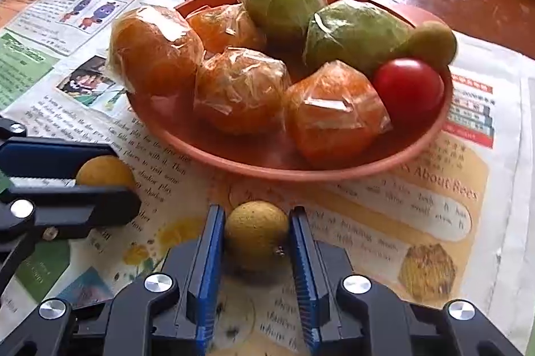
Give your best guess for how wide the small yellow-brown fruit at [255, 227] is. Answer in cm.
Roughly 2.0 centimetres.
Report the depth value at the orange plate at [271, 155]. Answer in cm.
Roughly 15.0 centimetres.
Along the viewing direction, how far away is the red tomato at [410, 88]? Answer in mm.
Roughly 129 millimetres.
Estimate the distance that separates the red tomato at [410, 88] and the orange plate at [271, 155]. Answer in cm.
Roughly 6.5 centimetres.
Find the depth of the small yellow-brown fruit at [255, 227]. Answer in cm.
Roughly 11.0 centimetres.
